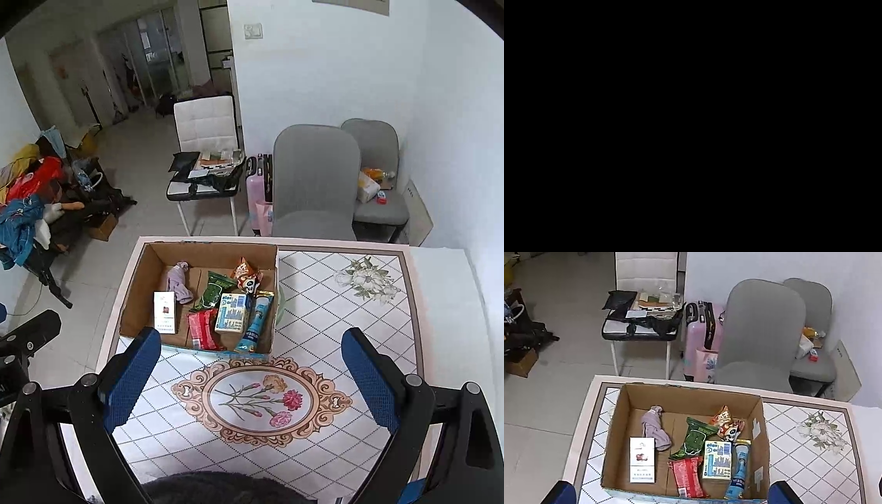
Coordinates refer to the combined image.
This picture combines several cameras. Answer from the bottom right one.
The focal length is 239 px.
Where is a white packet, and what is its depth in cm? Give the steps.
Pixel: (642, 459)
Edge pixels: (642, 437), (642, 483)
Size in pixels = 483 - 437 = 46 px
Actual size ≈ 10.5 cm
Distance from the camera = focal length * actual size / size in pixels = 239 * 10.5 / 46 = 54.6 cm
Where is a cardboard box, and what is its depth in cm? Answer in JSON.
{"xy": [613, 421], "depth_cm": 50.0}
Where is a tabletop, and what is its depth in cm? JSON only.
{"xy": [817, 483], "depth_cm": 53.4}
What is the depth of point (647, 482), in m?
0.525
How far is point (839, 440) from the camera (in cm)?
60.2
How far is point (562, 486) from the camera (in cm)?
9.6
